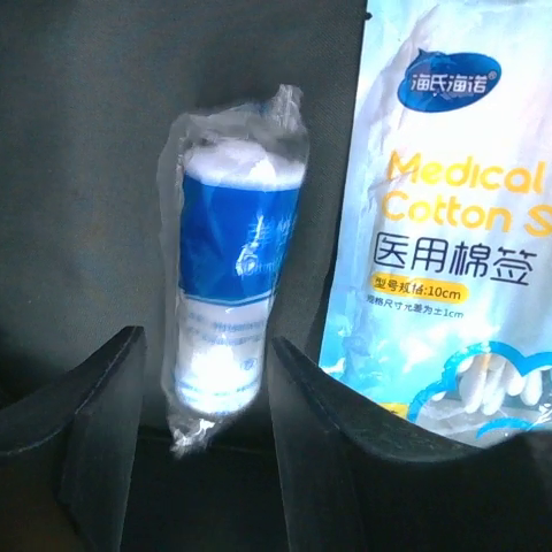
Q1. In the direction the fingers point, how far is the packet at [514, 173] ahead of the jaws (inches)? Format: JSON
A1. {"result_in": 1.0}

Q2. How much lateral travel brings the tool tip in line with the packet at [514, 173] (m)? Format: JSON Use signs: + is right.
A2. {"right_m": 0.082}

